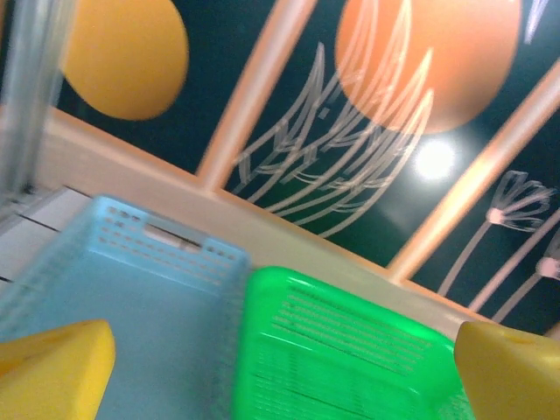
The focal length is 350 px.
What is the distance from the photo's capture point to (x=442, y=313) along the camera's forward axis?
62.1 cm

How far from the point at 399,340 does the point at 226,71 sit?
0.455 metres

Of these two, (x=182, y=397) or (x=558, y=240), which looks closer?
(x=182, y=397)

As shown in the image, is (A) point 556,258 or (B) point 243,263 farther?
(A) point 556,258

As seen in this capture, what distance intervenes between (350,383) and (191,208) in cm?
34.6

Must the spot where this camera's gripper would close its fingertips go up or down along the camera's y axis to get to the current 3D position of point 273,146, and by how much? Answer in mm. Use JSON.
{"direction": "up", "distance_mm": 128}

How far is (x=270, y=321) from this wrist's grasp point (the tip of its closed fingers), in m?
0.396

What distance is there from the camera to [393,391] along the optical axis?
1.661 ft

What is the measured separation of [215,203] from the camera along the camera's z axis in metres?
0.538

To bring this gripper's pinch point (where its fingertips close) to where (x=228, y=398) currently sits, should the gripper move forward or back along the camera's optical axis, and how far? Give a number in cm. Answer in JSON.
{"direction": "forward", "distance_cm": 21.5}

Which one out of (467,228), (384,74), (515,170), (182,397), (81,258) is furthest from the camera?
(467,228)

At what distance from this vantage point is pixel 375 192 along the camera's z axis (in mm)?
526

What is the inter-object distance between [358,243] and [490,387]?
49.3cm

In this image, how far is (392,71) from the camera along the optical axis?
0.451 m

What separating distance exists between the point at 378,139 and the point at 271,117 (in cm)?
15.4

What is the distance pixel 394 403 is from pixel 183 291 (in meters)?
0.337

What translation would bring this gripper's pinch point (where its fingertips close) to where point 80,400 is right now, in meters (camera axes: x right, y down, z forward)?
(-0.048, 0.010, -0.014)

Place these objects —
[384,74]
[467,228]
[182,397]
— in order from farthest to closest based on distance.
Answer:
[467,228], [384,74], [182,397]

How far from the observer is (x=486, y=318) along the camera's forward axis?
0.627 meters

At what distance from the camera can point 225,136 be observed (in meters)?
0.494

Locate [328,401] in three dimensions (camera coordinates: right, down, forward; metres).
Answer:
(0.064, 0.240, 0.435)

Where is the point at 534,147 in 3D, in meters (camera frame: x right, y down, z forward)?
(0.365, -0.092, 0.489)

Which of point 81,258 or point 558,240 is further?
point 558,240

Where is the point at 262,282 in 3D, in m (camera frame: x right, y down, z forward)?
(-0.020, 0.087, 0.430)

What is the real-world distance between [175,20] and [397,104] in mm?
309

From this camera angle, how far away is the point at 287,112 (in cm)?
47.7

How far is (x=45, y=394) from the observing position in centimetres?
6.9
